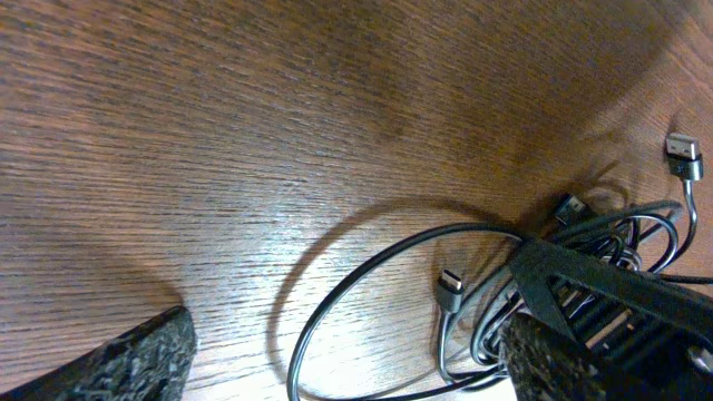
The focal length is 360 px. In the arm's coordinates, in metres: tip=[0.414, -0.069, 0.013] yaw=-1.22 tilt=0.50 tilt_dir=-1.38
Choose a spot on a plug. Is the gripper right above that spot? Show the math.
Plug: pixel (684, 155)
Spot straight below the gripper: (315, 270)
Error right in the picture ≈ 0.220 m
Error up in the picture ≈ -0.002 m
Picture right, in the arm's axes = (cos(yaw), sin(yaw)) = (cos(-1.22), sin(-1.22)) = (0.344, -0.939)
Picture up, in the arm's axes = (-sin(yaw), cos(yaw)) = (0.939, 0.344)
Move = error right × picture right + error up × picture up = 0.220 × (0.344, -0.939) + (-0.002) × (0.939, 0.344) = (0.074, -0.207) m
New position = tip + move = (0.414, -0.069) + (0.074, -0.207) = (0.488, -0.276) m
Length of the move = √(0.074² + (-0.207)²) = 0.220 m
Lined up (within 0.02 m)? 0.220 ≥ 0.02, so no
